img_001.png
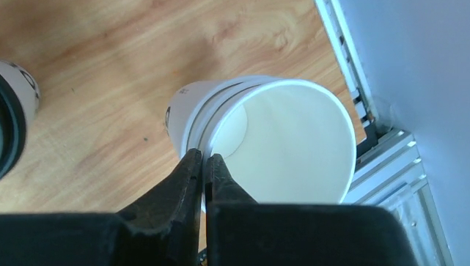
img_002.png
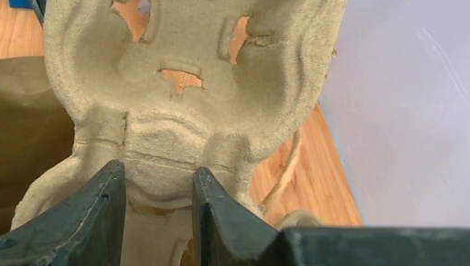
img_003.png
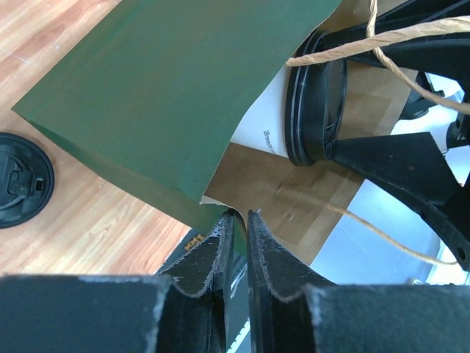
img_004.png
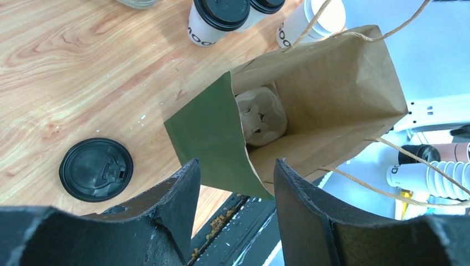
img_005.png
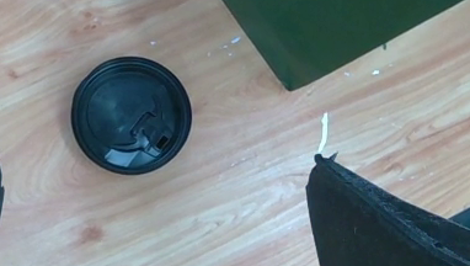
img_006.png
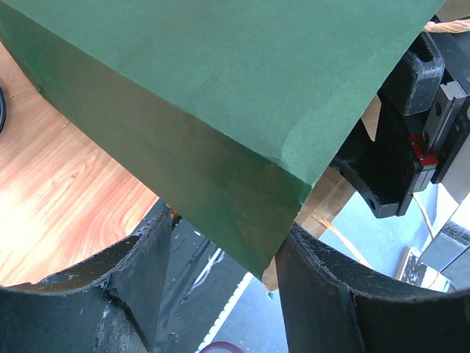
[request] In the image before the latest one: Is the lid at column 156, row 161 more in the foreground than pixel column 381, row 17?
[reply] No.
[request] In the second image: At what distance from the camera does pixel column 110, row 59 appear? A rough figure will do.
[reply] Roughly 0.15 m.
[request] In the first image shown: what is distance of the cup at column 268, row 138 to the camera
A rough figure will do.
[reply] Roughly 0.23 m.
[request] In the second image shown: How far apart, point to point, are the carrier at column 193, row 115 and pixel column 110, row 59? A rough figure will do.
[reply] Roughly 0.04 m.
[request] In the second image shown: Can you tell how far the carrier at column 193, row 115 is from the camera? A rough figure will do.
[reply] Roughly 0.15 m.
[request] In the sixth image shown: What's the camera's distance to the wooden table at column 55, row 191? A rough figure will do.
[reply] Roughly 0.29 m.
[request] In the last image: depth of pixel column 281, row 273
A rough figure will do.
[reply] Roughly 0.12 m.
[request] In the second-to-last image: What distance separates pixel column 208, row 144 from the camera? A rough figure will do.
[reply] Roughly 0.44 m.
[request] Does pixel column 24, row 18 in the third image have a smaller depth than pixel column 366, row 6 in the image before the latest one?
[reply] No.
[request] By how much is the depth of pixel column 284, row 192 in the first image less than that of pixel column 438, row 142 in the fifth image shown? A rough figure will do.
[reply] 0.28 m.
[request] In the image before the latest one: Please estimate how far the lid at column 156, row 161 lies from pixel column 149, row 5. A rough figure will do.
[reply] Roughly 0.13 m.
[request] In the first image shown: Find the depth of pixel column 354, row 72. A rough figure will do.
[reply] Roughly 0.42 m.
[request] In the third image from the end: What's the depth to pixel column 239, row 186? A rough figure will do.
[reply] Roughly 0.23 m.
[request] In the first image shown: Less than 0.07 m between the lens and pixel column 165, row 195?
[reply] No.
